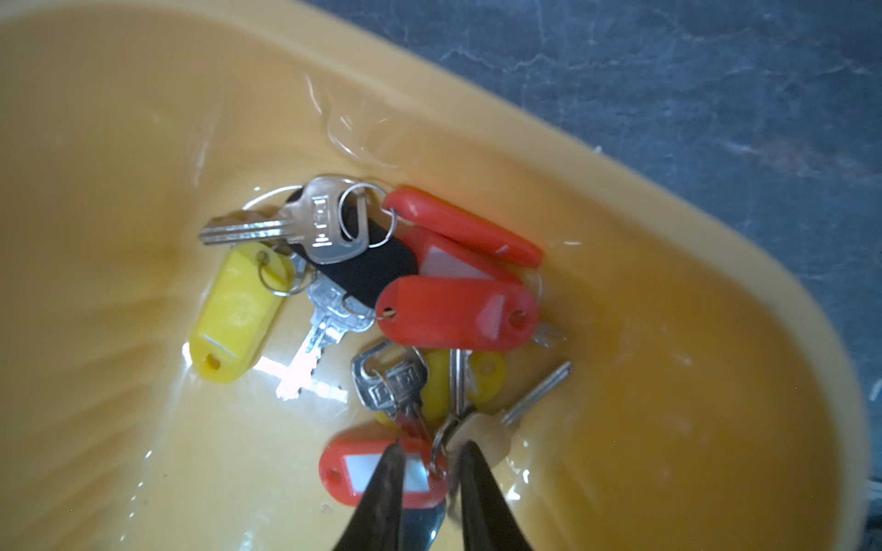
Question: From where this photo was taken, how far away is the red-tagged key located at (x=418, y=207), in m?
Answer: 0.091 metres

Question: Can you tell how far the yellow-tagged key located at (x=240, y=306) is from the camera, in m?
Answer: 0.099 metres

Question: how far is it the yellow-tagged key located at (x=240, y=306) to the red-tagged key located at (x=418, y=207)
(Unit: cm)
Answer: 6.5 centimetres

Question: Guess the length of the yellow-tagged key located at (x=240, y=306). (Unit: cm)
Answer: 4.8 centimetres

